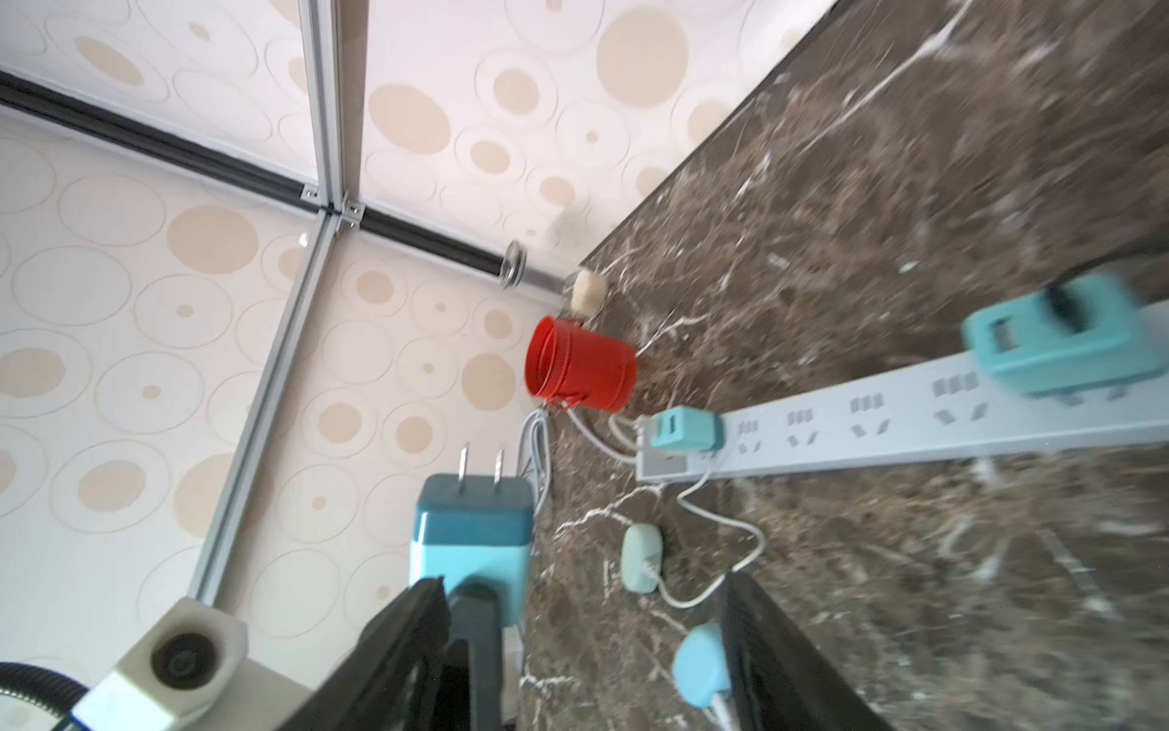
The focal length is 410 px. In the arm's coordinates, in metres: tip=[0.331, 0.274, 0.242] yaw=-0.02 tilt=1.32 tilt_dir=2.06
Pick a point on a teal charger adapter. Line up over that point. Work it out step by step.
Teal charger adapter: pixel (1065, 339)
Where the gripper would land: (1027, 616)
Offset right in the image: about 0.071 m
Offset up in the image: about 0.075 m
Image right, in the arm's axes = (cos(yaw), sin(yaw)) = (cos(-0.02), sin(-0.02)) = (1.000, -0.020)
Image up, in the arm's axes = (-sin(yaw), cos(yaw)) = (0.020, 1.000)
Move = offset right * image right + offset up * image up = 0.071 * (1.000, -0.020) + 0.075 * (0.020, 1.000) = (0.072, 0.074) m
New position = tip + move = (0.331, 0.274) + (0.072, 0.074) = (0.403, 0.348) m
Distance to move = sqrt(0.072^2 + 0.074^2) = 0.103 m
Lined up before the move (within 0.02 m)? 0.103 >= 0.02, so no
